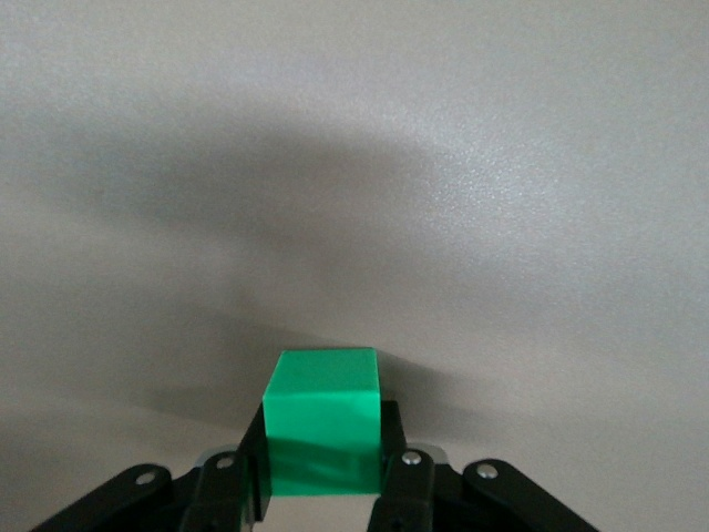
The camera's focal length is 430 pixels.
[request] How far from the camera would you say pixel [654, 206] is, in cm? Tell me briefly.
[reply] Pixel [654, 206] appears at a camera distance of 14.3 cm.
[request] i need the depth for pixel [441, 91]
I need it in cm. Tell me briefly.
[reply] The estimated depth of pixel [441, 91] from the camera is 13.7 cm.
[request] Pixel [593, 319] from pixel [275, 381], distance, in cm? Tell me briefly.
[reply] Taking depth into account, pixel [593, 319] and pixel [275, 381] are 11.2 cm apart.
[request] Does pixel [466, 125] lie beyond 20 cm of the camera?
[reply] No.
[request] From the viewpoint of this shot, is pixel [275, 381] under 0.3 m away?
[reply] Yes.
